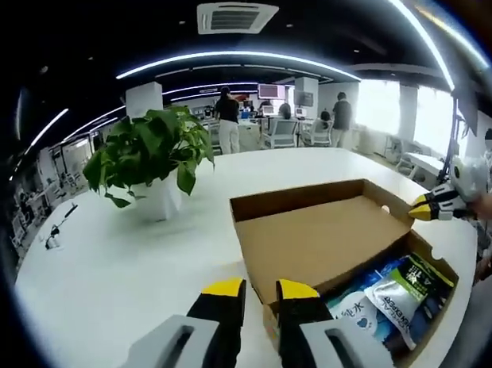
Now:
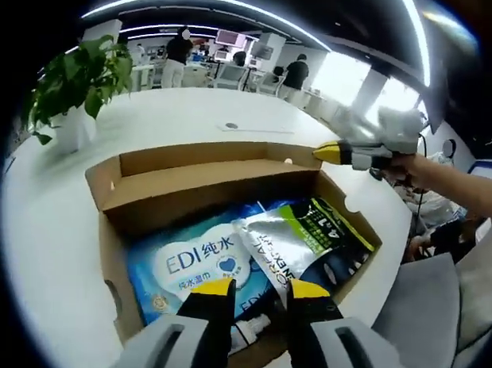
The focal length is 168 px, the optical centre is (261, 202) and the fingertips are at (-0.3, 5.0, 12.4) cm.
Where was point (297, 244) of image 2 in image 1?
[407, 297]
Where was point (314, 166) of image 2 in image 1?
[408, 223]
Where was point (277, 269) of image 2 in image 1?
[397, 318]
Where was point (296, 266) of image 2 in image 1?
[408, 312]
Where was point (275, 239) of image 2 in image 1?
[393, 297]
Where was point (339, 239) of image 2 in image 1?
[431, 284]
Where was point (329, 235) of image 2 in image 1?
[424, 284]
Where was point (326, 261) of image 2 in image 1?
[425, 303]
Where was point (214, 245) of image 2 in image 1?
[350, 310]
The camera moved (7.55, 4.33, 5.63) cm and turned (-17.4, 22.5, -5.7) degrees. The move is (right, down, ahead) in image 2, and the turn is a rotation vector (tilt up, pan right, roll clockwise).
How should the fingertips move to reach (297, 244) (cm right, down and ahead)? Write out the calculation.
Same point in image 1: (407, 297)
Lens distortion: too large to triangulate
Estimated depth ≈ 17.2 cm
Right of the camera ≈ 3.8 cm
Down from the camera ≈ 4.5 cm
Offset = (right, down, depth) − fingertips = (3.8, 4.5, 17.2) − (-0.3, 5.0, 12.4) = (4.1, -0.5, 4.8) cm
Would closing now pinch that exact spot? no
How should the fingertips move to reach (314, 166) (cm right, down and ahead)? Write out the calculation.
Same point in image 1: (408, 223)
Lens distortion: too large to triangulate
Estimated depth ≈ 26.9 cm
Right of the camera ≈ 8.9 cm
Down from the camera ≈ -6.0 cm
Offset = (right, down, depth) − fingertips = (8.9, -6.0, 26.9) − (-0.3, 5.0, 12.4) = (9.2, -11.0, 14.5) cm
Would closing now pinch that exact spot? no
